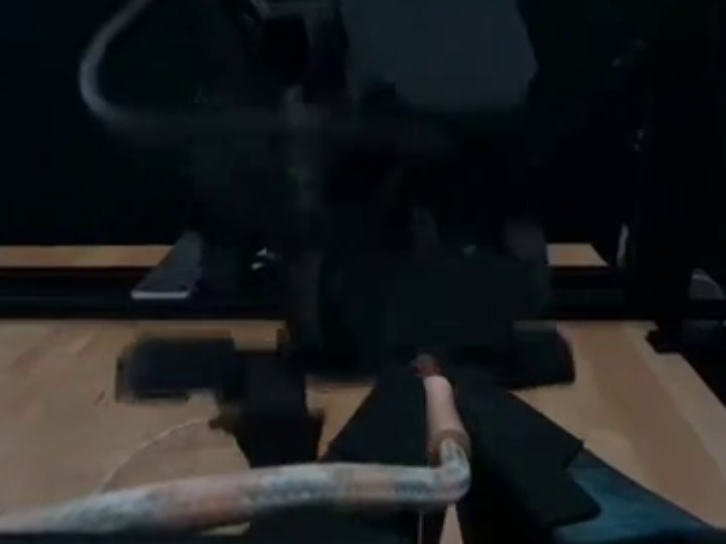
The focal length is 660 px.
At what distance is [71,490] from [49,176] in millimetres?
881

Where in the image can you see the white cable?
[222, 502]

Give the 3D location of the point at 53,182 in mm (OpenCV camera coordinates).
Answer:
(-528, -153, 1115)

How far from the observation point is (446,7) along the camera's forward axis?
0.21m

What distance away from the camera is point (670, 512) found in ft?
0.20

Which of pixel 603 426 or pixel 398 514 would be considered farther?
pixel 603 426

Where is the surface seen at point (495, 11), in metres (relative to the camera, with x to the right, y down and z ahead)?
(0.044, -0.087, 0.217)

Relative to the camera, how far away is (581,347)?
1.685 ft

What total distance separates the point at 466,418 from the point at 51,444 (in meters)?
0.39

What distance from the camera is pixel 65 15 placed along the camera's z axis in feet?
3.34

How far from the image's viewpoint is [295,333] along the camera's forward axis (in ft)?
0.82

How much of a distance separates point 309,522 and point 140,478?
0.35m

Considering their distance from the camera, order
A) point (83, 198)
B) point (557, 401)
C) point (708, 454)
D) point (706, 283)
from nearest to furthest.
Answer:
point (708, 454)
point (557, 401)
point (706, 283)
point (83, 198)

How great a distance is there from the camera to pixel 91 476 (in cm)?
37.8

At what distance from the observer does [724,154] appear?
0.51 m

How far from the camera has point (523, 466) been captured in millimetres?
69

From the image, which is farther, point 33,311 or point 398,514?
point 33,311

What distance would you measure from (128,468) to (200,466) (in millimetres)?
43
